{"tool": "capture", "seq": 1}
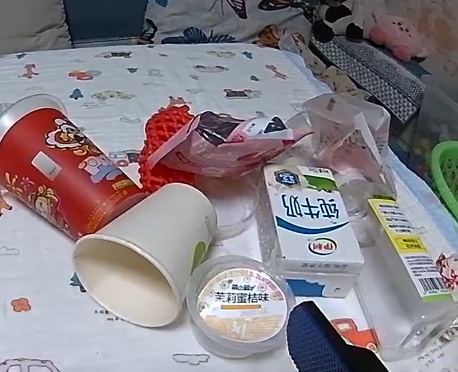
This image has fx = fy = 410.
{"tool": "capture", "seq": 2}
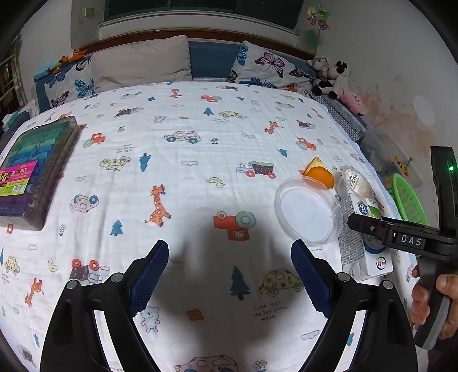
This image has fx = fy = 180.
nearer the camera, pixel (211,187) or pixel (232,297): pixel (232,297)
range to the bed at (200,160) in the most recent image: 0.23 metres
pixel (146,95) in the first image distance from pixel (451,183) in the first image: 0.46 metres
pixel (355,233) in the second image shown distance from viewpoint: 0.16 metres
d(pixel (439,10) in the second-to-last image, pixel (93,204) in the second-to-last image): 1.37 metres
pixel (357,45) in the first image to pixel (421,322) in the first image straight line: 1.28 metres
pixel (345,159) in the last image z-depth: 0.31 metres
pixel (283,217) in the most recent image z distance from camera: 0.20 metres
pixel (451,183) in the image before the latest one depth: 0.55 metres
